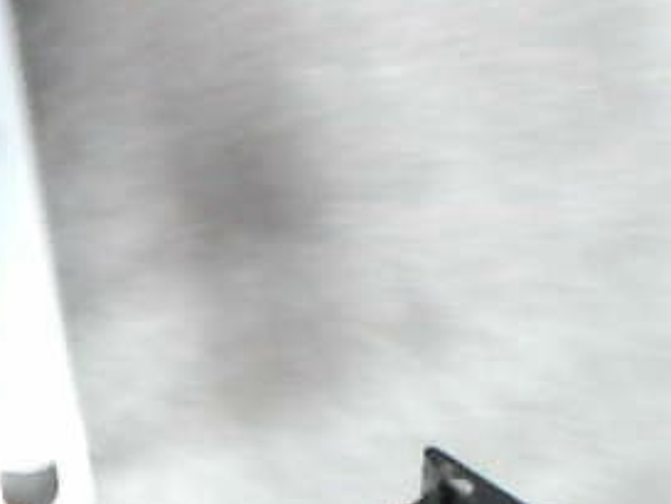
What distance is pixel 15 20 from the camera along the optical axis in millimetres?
198

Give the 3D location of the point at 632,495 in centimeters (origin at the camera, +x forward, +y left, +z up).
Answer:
(23.7, -6.0, -4.9)

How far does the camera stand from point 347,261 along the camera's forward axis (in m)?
0.218

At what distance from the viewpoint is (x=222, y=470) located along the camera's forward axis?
203 millimetres

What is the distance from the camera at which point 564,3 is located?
0.244m

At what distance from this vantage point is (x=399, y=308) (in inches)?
8.71

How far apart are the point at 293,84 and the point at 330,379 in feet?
0.189

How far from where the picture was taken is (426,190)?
8.91 inches

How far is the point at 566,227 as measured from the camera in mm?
238

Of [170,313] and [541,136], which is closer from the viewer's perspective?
[170,313]

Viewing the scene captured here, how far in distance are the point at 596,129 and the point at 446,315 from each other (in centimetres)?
5.3

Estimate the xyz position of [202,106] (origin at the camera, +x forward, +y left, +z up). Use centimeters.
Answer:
(21.0, 2.5, 2.8)

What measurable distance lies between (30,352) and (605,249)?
123 millimetres

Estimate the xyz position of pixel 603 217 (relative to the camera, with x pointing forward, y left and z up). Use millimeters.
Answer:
(242, -55, 7)

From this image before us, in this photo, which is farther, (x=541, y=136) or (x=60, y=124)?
(x=541, y=136)

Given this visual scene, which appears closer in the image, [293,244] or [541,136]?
[293,244]

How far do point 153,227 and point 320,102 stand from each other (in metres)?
0.042

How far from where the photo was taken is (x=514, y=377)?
0.229m

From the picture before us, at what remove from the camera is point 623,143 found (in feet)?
0.805

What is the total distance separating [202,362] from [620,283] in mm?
92

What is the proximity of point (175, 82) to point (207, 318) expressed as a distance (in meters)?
0.045
